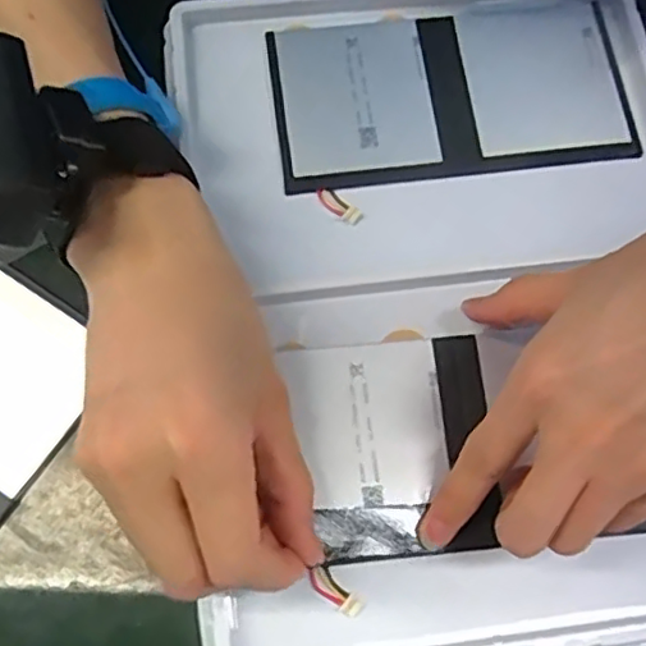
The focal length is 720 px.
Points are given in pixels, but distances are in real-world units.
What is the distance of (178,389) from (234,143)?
16.8cm

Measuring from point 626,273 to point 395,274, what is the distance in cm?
11.9

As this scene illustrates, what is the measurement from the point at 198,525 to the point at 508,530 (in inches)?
4.31

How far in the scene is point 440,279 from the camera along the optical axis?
328mm

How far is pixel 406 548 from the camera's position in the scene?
29.7 centimetres

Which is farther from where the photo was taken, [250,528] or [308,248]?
[308,248]

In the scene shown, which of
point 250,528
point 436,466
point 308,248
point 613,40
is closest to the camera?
point 250,528

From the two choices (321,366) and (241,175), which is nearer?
(321,366)

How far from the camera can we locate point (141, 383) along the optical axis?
233 mm

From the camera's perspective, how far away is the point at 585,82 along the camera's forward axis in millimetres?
370

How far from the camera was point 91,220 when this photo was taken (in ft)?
0.901

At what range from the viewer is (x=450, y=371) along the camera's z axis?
317mm

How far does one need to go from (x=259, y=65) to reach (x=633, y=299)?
22.9cm

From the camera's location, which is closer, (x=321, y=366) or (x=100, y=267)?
(x=100, y=267)

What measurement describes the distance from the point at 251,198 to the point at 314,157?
3.6 cm

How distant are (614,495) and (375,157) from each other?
0.190 meters

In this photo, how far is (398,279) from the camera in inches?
13.04

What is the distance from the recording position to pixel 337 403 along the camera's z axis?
31.2cm

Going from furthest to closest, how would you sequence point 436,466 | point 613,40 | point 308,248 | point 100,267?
point 613,40 > point 308,248 > point 436,466 > point 100,267

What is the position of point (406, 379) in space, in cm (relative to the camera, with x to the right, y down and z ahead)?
(3.6, 2.5, 31.6)

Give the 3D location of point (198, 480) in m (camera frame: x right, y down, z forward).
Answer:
(-0.039, 0.049, 0.226)

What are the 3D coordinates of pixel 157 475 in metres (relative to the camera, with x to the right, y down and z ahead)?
(-0.051, 0.047, 0.223)

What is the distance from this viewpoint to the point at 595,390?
9.10 inches
